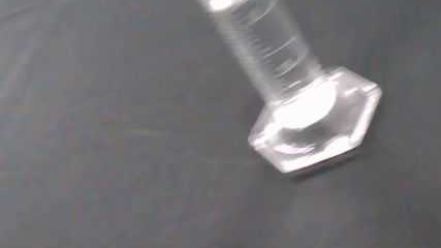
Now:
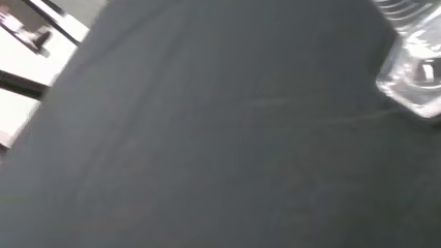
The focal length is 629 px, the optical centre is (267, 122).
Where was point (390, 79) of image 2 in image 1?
[260, 138]
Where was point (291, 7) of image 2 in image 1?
[167, 45]
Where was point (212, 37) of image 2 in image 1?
[83, 55]
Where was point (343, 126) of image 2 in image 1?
[217, 168]
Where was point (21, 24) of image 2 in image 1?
out of view
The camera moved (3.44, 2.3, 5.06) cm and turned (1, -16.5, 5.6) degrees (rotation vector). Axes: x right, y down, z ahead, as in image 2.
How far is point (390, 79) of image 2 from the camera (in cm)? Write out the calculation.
Match in image 1: (260, 138)
Lens distortion: small
With the camera's turn undone = (260, 138) rotated by (-1, 16.5, -5.6) degrees = (448, 141)
Shift in y = 141 - 79 = 62 px
Pixels from centre = 141 - 122 = 19 px
Depth = (focal length * move down - pixels from centre * move ahead) / shift = (629 * 2.3 - 19 * 5.06) / 62 = (1446.7 - 96.14) / 62 = 1350.56 / 62 = 21.8 cm
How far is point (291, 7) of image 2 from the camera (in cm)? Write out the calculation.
Match in image 1: (167, 45)
Lens distortion: small
With the camera's turn undone = (167, 45) rotated by (-1, 16.5, -5.6) degrees = (343, 58)
Shift in x = 343 - 291 = 52 px
Pixels from centre = 343 - 267 = 76 px
Depth = (focal length * move right - pixels from centre * move ahead) / shift = (629 * 3.44 - 76 * 5.06) / 52 = (2163.76 - 384.56) / 52 = 1779.2 / 52 = 34.2 cm
